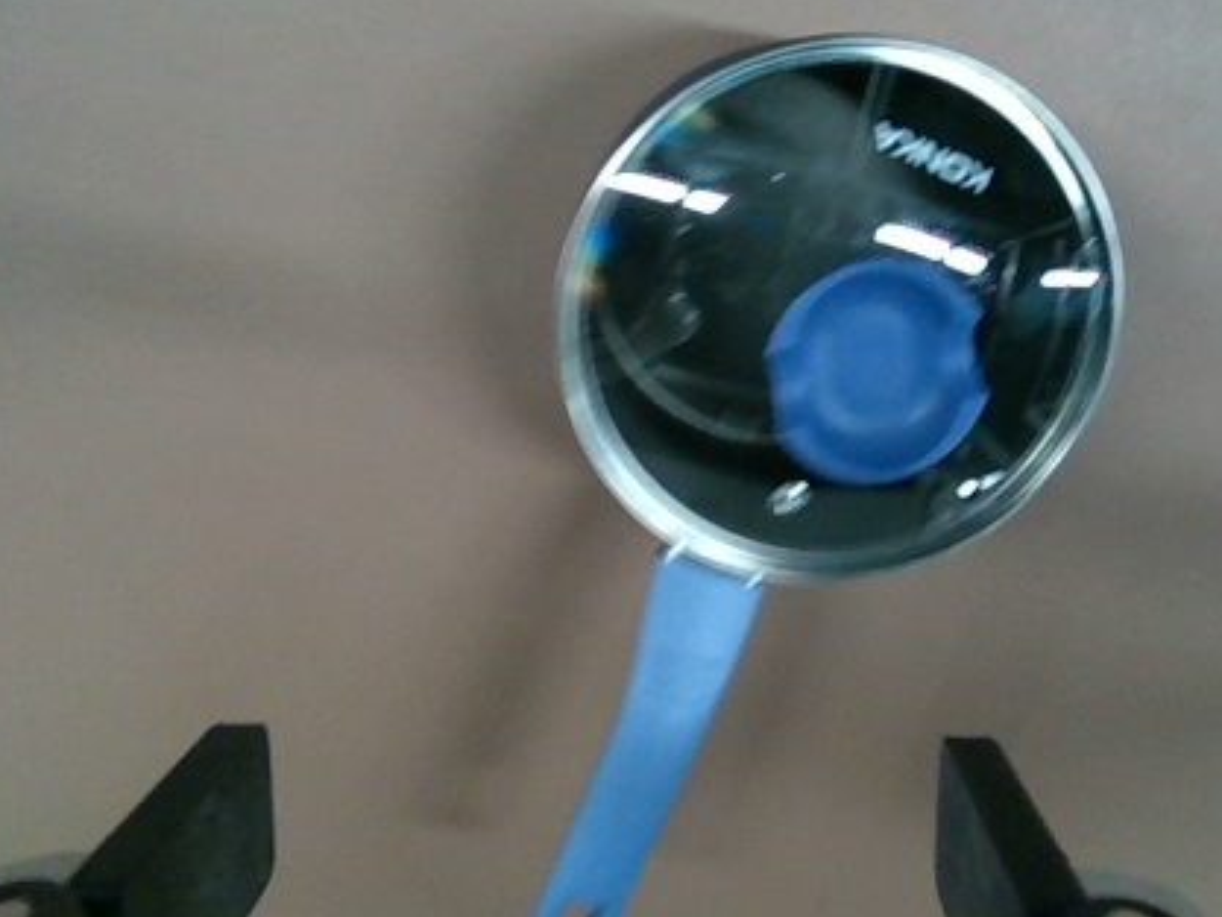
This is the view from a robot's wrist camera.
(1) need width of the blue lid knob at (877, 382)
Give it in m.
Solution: 0.055 m
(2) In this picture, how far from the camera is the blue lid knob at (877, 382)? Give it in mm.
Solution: About 302 mm from the camera.
